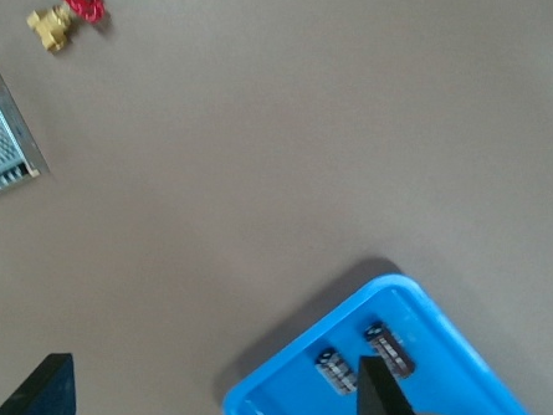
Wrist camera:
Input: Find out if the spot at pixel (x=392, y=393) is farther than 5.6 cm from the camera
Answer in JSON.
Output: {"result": true}
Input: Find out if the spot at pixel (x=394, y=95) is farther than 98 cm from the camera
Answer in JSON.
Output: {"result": false}
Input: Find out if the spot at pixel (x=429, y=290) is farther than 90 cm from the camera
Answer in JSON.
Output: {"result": false}
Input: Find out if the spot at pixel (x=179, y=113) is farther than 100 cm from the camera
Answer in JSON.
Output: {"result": false}
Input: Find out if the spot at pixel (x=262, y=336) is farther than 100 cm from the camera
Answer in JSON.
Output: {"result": false}
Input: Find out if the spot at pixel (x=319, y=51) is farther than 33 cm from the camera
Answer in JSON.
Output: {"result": true}
